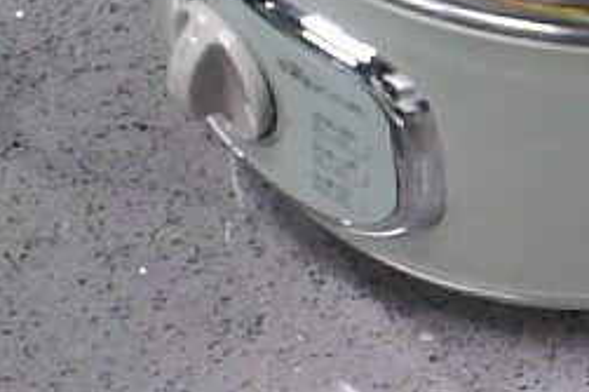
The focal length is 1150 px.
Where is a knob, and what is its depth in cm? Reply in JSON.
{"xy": [217, 76], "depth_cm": 29.5}
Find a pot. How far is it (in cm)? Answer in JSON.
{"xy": [512, 134], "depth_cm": 26.3}
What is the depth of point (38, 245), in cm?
36.7
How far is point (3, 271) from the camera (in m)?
0.36
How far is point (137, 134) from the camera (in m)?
0.39
